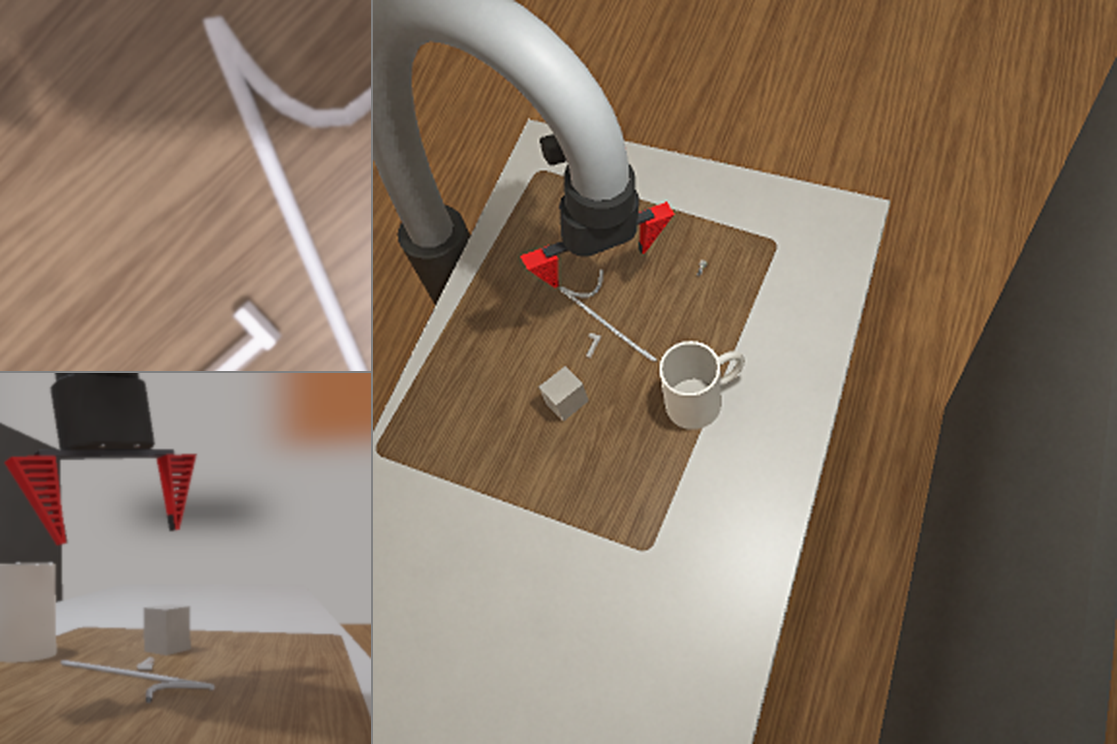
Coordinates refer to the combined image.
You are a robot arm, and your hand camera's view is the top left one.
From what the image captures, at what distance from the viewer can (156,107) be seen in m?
0.257

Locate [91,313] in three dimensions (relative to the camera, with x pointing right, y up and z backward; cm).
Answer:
(-2.9, -4.0, -27.2)

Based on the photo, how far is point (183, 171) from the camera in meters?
0.258

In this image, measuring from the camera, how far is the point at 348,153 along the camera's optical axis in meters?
0.246

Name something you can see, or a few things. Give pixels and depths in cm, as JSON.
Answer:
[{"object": "hex key", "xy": [237, 354], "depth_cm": 25.7}]

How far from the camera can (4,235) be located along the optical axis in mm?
275

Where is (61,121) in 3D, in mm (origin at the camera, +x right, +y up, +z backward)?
(-36, 19, -265)

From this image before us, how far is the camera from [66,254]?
0.271m

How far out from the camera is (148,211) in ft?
0.862

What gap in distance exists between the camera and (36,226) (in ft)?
0.892

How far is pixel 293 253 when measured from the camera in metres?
0.254
